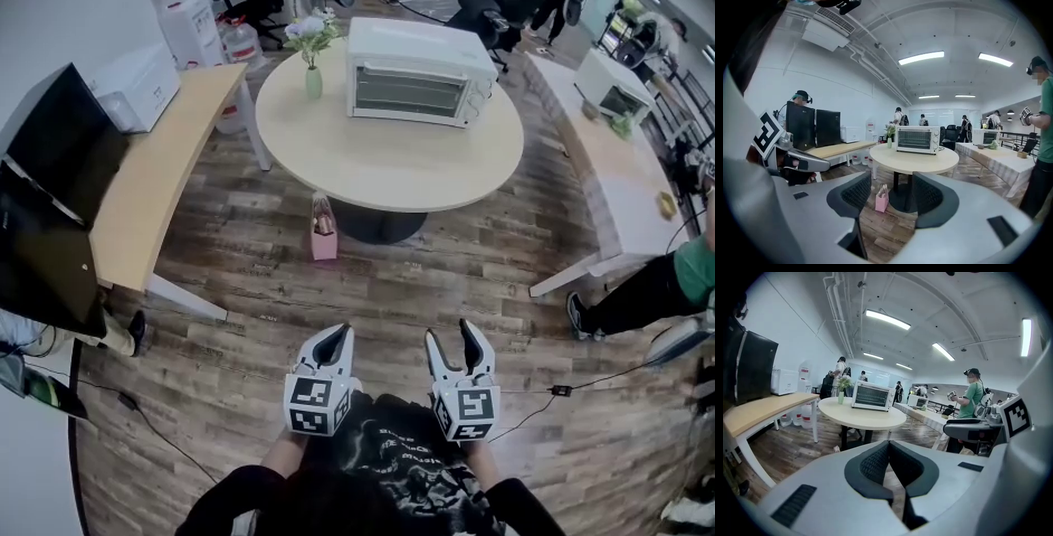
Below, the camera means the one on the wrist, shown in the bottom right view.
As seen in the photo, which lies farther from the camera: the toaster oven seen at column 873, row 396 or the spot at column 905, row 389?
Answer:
spot at column 905, row 389
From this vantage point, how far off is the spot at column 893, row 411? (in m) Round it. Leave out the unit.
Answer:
1.0
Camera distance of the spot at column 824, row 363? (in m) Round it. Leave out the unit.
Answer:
2.3
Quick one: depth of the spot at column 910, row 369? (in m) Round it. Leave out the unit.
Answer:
6.5
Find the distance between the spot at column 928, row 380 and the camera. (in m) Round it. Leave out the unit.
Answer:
5.7
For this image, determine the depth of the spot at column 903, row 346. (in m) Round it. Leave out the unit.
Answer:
4.4
